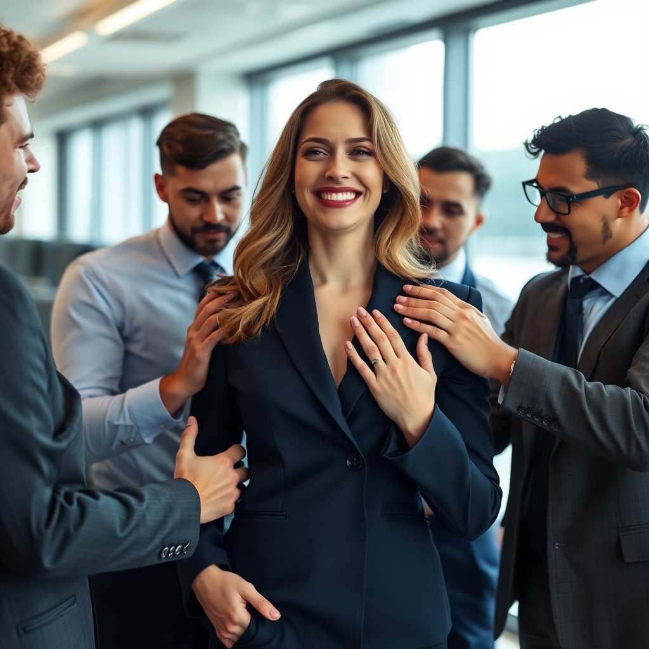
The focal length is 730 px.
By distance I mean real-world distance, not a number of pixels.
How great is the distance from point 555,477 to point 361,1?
14.5ft

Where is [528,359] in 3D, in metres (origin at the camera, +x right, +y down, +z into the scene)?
(0.48, 0.08, 1.71)

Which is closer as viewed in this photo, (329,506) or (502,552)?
(329,506)

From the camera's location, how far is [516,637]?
3881 millimetres

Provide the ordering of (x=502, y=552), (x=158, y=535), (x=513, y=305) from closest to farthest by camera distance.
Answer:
(x=158, y=535) < (x=502, y=552) < (x=513, y=305)

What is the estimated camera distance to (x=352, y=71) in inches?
259

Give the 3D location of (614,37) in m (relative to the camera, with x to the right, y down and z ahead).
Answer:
(1.70, -1.68, 4.25)

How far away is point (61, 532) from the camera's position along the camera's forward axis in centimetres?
120

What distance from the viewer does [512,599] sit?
2.08 metres

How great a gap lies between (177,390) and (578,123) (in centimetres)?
131

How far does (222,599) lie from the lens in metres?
1.51

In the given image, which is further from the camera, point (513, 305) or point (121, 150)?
point (121, 150)

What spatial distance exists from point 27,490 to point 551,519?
1297 millimetres

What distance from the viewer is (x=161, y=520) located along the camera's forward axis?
136cm

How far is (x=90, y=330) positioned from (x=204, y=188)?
0.59 meters

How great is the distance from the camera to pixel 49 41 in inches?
305

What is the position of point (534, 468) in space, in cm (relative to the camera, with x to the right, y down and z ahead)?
(58, 40, 202)

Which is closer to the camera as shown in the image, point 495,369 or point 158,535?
point 158,535

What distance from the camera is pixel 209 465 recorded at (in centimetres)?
160

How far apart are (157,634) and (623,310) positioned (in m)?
1.56

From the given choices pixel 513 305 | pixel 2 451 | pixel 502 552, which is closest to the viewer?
pixel 2 451

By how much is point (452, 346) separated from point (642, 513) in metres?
0.64

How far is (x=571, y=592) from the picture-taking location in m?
1.83
